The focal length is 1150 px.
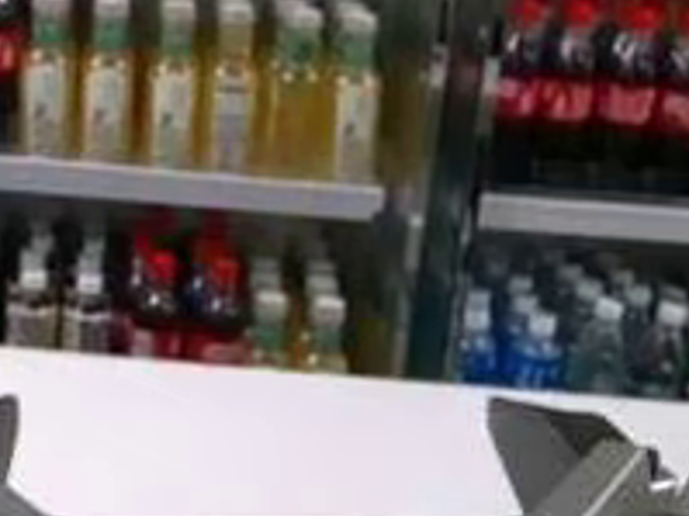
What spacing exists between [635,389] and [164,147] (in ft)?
2.160

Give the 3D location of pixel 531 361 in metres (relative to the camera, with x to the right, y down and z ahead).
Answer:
(0.223, 0.123, 1.461)

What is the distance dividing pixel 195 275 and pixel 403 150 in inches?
11.77

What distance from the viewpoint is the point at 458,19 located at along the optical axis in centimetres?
123.4

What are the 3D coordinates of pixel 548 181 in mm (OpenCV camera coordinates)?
(243, -95, 1430)

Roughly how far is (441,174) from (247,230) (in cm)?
37.2

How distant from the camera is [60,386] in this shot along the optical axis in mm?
587

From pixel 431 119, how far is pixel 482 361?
342mm

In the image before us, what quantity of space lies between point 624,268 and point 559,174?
0.963 ft

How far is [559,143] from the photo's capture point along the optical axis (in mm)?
1423

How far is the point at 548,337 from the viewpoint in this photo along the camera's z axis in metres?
1.465

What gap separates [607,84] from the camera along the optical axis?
1.410 metres

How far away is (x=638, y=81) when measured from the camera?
141.4 cm

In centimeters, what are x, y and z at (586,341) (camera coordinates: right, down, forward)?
(29.2, 9.8, 147.7)

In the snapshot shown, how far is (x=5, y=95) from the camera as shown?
50.66 inches

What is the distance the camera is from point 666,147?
144.6cm

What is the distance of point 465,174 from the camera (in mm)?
1294

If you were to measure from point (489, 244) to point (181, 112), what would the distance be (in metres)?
0.543
